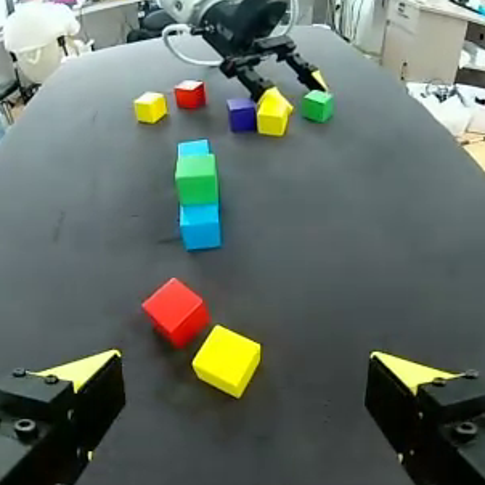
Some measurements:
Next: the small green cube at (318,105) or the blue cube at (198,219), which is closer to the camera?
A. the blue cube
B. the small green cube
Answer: A
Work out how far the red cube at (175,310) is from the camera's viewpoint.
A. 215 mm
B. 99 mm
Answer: A
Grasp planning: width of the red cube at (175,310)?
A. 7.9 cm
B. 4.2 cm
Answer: B
